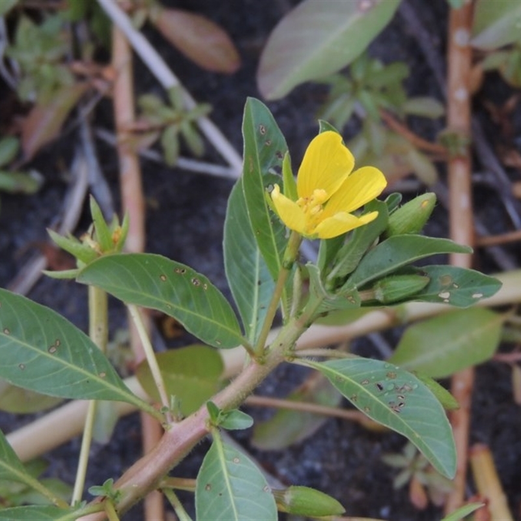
Sanity check: how long is the green stem at column 100, row 340 really? Answer in mm. Roughly is fine. Leave out the unit.
71

Compute the depth of the leaf with holes at column 259, row 180 in camera coordinates. Answer in mm. Roughly is fine. Leave out the unit.
323

Give the true size of the leaf with holes at column 259, row 180 along its longest axis. Answer in mm. Roughly is fine. Leave out the unit.
53

What's the biggest dimension of the green flower bud at column 307, row 502? Answer in mm. Roughly is fine. Leave out the unit.
21

How about the green flower bud at column 307, row 502, does it exceed 20 millimeters across? True or false?
false

